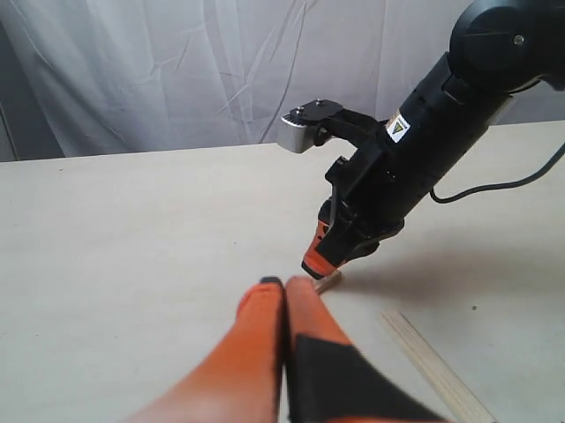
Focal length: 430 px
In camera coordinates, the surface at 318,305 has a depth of 0.098 m.
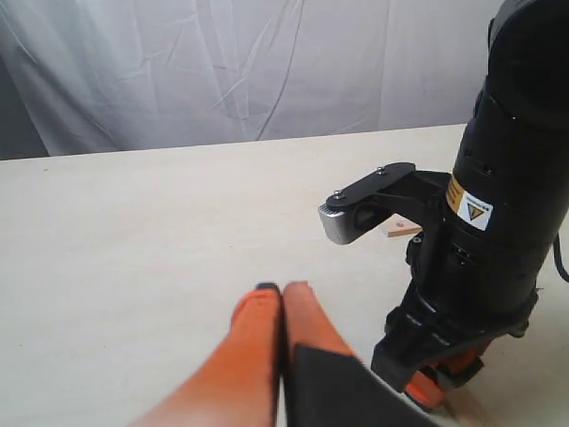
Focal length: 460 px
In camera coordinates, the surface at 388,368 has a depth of 0.282 m.
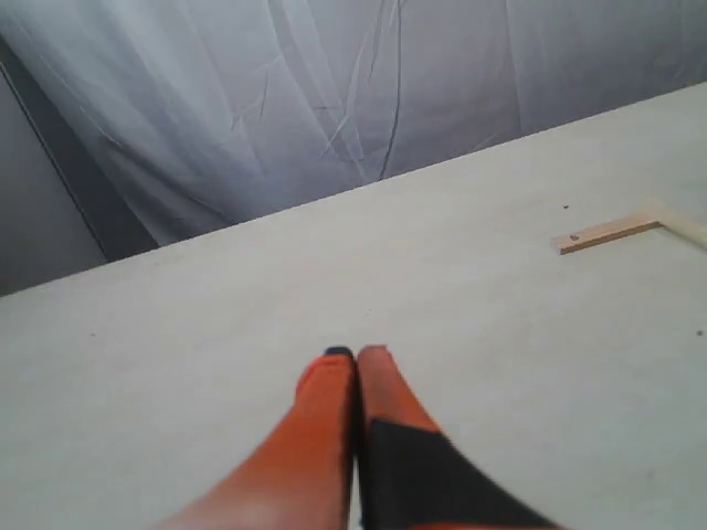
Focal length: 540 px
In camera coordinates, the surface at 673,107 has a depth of 0.697 m.
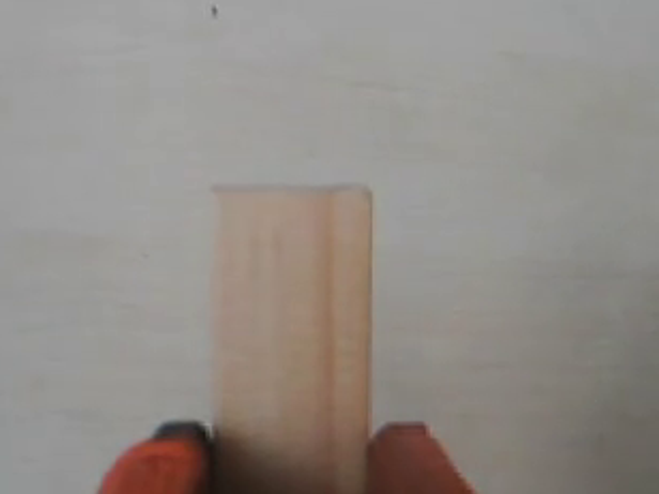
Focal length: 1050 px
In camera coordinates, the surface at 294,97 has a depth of 0.280 m.
